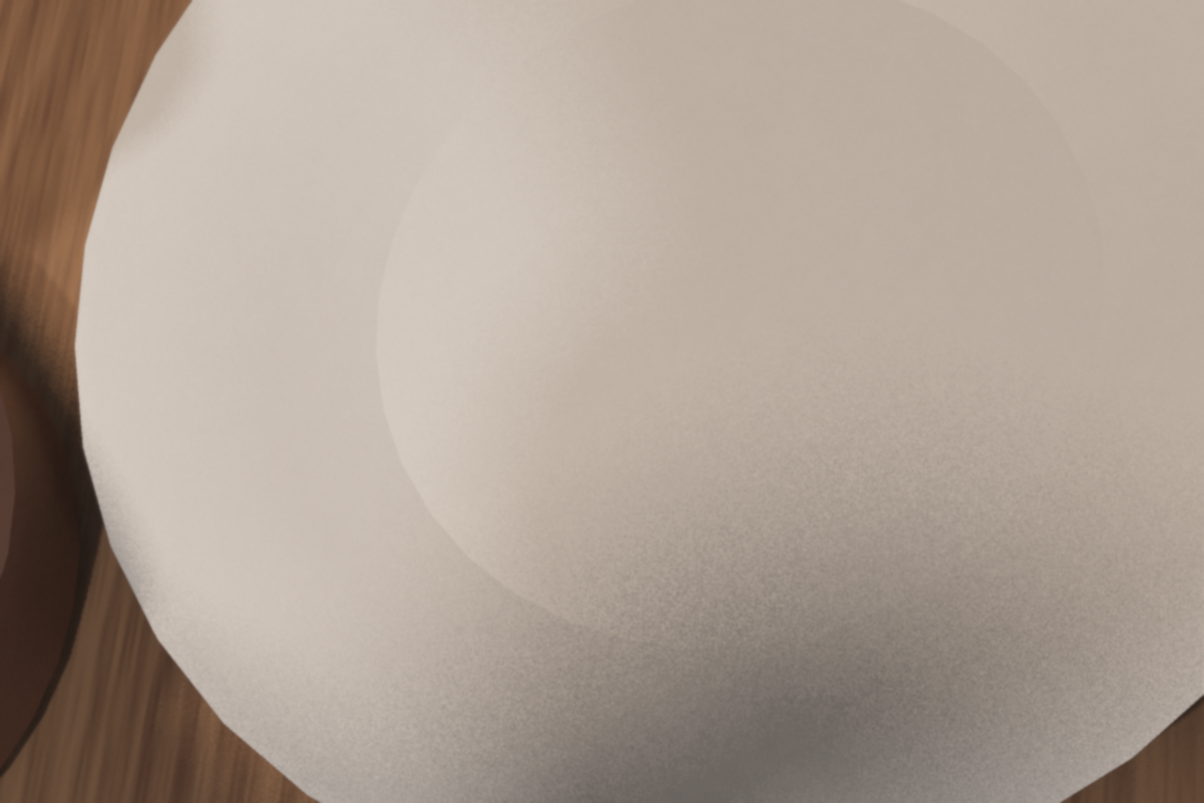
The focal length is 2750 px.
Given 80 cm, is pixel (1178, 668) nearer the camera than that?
yes

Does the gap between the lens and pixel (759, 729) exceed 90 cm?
no

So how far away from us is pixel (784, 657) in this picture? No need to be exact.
about 43 cm

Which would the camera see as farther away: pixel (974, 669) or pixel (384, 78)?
pixel (384, 78)

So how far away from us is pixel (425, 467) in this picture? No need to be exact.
about 46 cm

